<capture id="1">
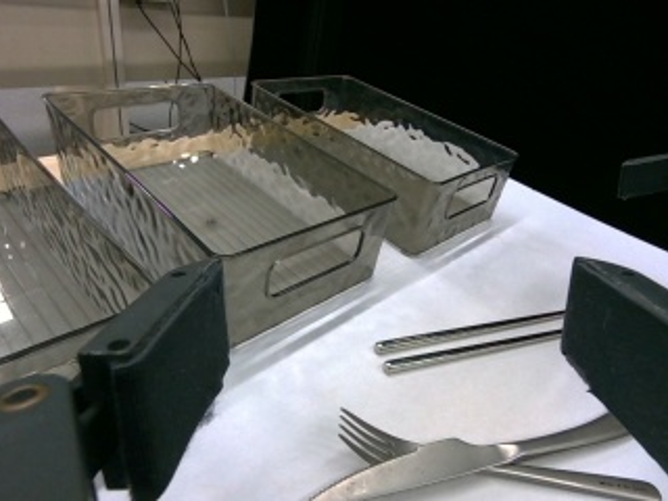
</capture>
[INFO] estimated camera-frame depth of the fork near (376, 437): 25.2 centimetres.
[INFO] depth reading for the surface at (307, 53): 137.4 centimetres.
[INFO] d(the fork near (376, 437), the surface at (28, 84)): 159.6 centimetres.
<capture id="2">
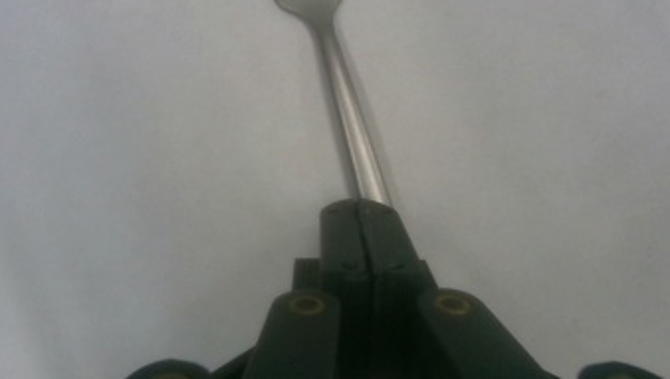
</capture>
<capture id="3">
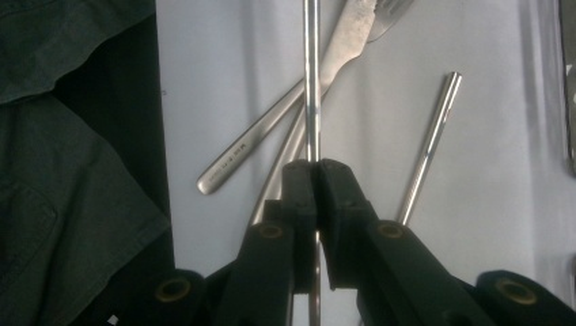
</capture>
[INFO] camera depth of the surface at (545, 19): 18.8 centimetres.
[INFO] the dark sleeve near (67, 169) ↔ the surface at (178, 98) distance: 11.6 centimetres.
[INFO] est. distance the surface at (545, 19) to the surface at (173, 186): 25.5 centimetres.
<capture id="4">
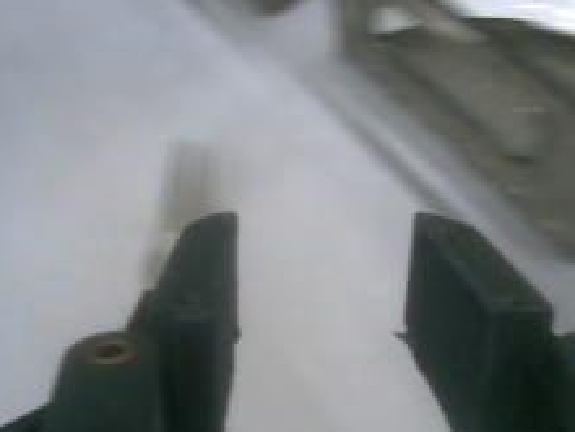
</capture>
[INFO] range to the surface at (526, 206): 21.2 centimetres.
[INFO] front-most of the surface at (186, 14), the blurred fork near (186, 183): The blurred fork near (186, 183).
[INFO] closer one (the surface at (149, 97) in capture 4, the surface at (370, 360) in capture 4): The surface at (370, 360) in capture 4.
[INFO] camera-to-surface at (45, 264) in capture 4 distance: 24.8 centimetres.
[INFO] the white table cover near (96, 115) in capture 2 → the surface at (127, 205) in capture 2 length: 2.8 centimetres.
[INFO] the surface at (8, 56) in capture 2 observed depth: 12.3 centimetres.
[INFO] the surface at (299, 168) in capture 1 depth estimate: 40.6 centimetres.
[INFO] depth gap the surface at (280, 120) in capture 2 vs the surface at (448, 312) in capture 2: 5.0 centimetres.
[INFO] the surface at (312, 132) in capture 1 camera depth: 45.2 centimetres.
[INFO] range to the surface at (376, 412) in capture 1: 26.7 centimetres.
